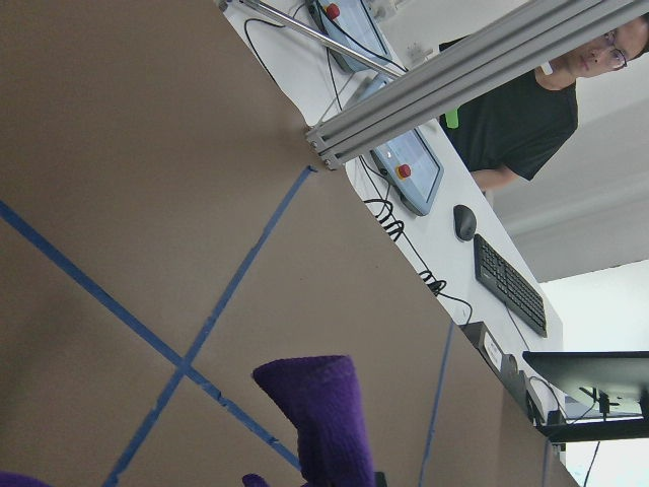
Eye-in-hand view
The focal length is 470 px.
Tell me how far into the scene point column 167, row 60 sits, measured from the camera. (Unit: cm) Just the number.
53.4
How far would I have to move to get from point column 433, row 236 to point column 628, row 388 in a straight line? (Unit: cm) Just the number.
51.7
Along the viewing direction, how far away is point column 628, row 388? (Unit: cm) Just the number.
98.7
